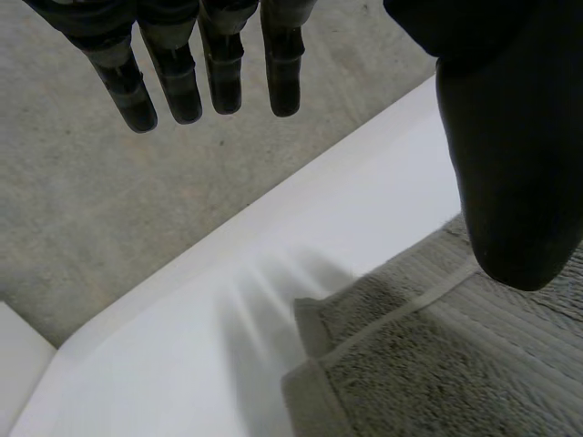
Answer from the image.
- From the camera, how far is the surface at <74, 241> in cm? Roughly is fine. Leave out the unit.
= 49
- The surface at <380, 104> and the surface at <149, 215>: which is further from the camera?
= surface at <380, 104>
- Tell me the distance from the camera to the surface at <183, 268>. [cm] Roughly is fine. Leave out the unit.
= 46
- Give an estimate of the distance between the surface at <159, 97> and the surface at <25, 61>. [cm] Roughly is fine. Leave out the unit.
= 16
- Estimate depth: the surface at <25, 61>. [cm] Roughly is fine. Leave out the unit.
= 43
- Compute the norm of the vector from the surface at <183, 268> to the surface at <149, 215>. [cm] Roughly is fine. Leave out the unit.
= 11
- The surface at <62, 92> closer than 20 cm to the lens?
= No
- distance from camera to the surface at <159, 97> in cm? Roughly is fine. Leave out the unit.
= 49
